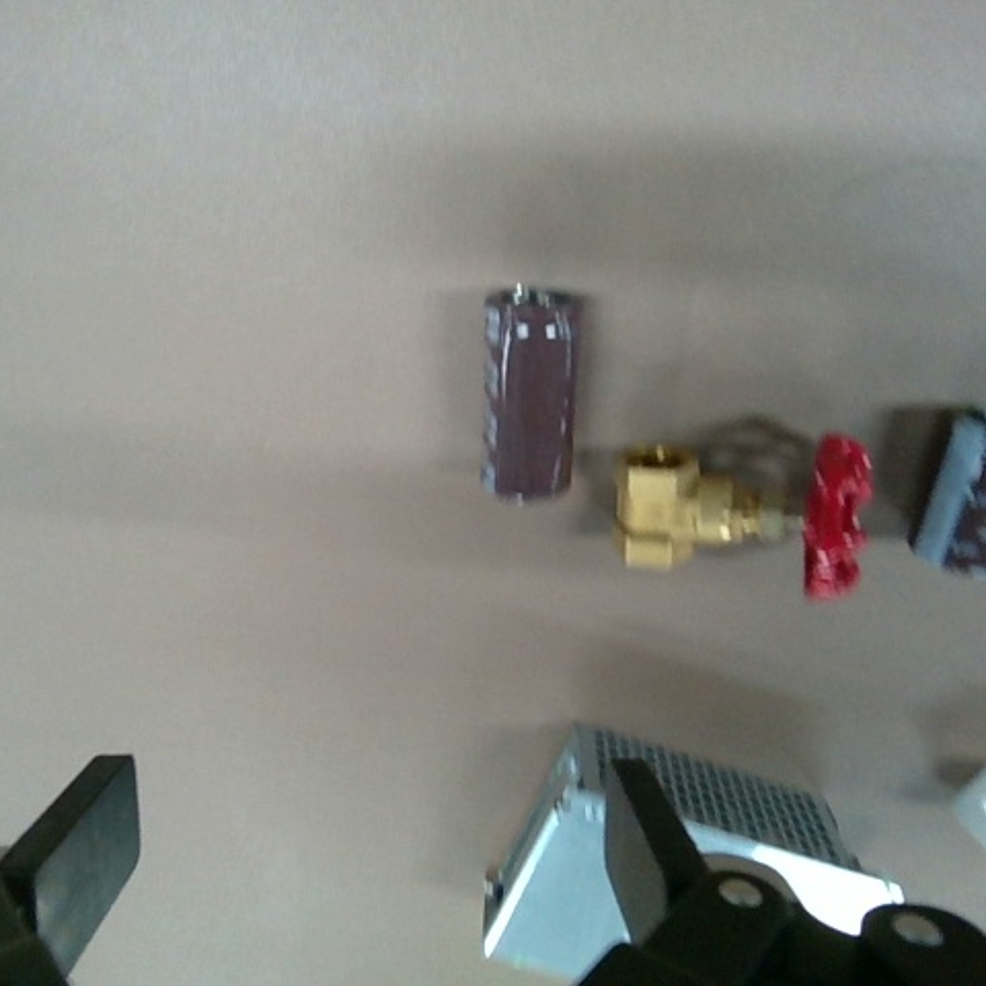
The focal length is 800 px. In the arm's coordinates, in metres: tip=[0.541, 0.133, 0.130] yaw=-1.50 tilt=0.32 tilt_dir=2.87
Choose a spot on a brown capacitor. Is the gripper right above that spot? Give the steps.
Brown capacitor: pixel (531, 391)
Going straight down, the gripper lands at: (432, 530)
Error right in the picture ≈ 0.033 m
Error up in the picture ≈ 0.058 m
Picture right, in the arm's axes = (cos(yaw), sin(yaw)) = (cos(-1.50), sin(-1.50)) = (0.071, -0.997)
Picture up, in the arm's axes = (-sin(yaw), cos(yaw)) = (0.997, 0.071)
Move = error right × picture right + error up × picture up = 0.033 × (0.071, -0.997) + 0.058 × (0.997, 0.071) = (0.060, -0.029) m
Target = tip + move = (0.541, 0.133) + (0.060, -0.029) = (0.601, 0.104) m
Distance to move = √(0.060² + (-0.029)²) = 0.067 m
Lined up (within 0.02 m)? 0.067 ≥ 0.02, so no
